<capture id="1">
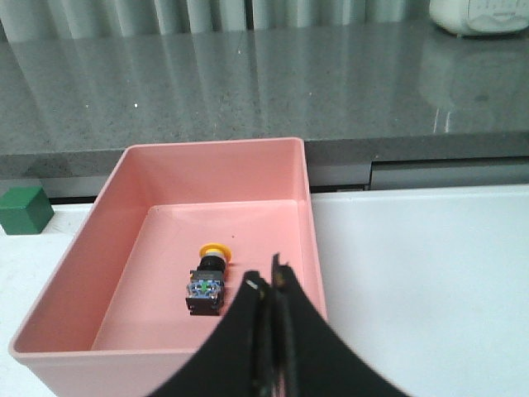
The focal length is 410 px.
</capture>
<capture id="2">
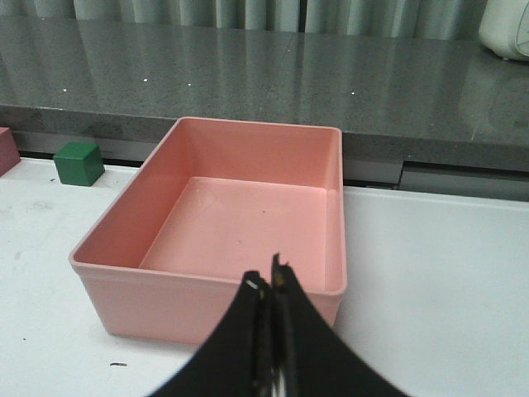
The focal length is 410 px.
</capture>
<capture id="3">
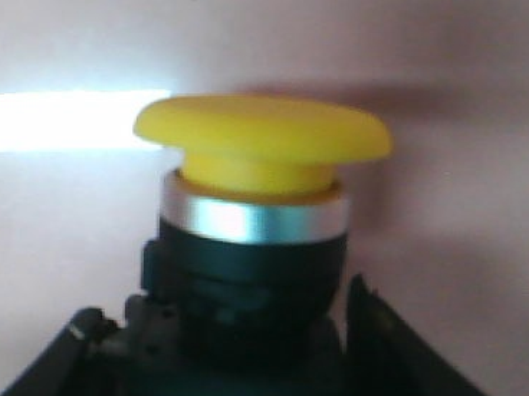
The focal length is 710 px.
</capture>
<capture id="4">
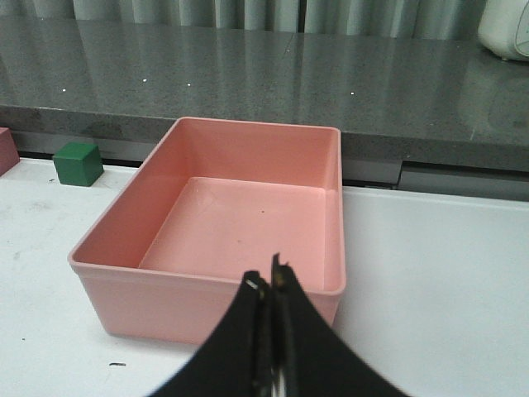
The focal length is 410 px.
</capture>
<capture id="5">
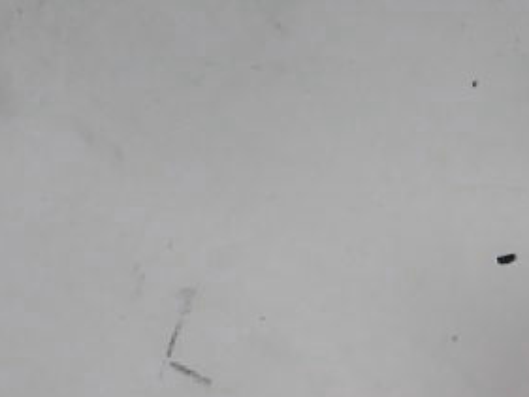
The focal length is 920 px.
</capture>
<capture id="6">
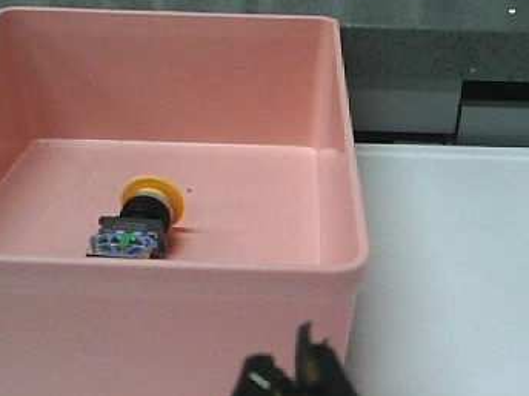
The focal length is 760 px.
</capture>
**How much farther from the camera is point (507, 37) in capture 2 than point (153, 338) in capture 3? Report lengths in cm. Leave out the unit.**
76.8

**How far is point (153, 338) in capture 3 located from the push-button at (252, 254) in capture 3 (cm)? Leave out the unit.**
2.2

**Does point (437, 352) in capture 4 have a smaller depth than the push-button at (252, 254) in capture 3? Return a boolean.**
false

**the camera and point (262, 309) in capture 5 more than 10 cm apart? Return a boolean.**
true

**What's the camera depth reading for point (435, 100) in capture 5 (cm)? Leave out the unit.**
31.2

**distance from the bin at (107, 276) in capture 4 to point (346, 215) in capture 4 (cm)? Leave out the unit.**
34.2

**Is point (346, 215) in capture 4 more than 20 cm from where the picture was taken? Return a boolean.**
true

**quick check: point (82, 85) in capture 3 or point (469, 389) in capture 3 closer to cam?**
point (469, 389) in capture 3

